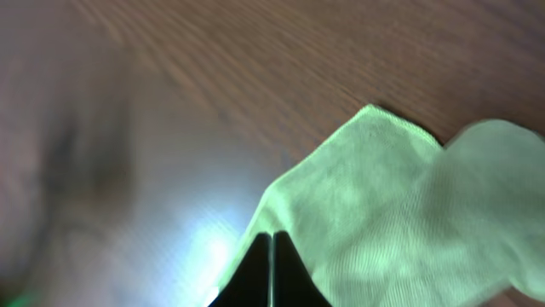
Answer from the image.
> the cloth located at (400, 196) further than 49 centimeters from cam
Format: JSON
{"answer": false}
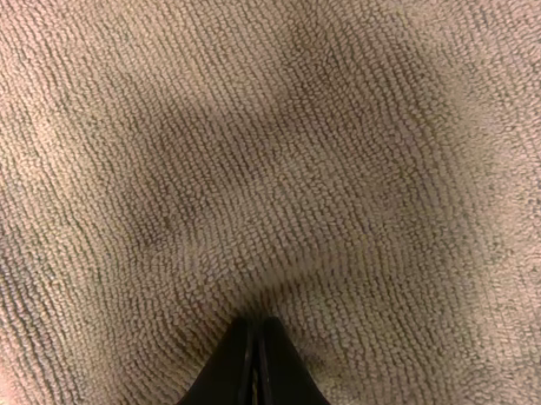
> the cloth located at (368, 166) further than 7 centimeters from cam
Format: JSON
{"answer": true}
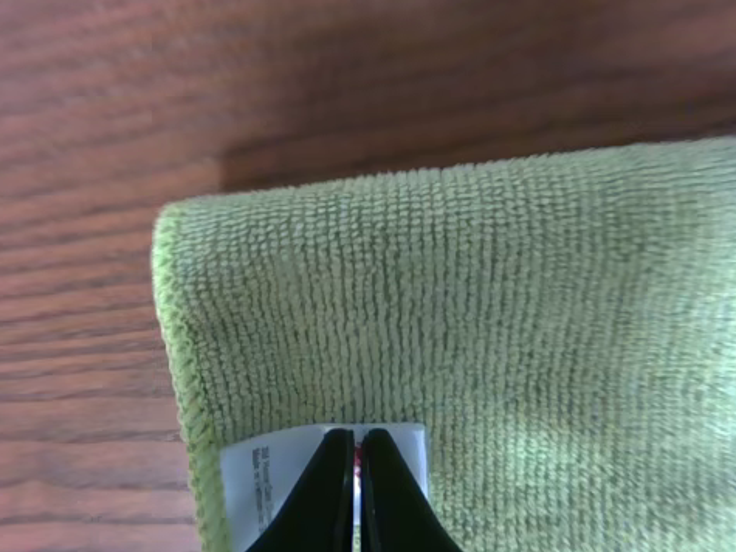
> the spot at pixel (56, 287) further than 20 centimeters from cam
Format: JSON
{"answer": false}
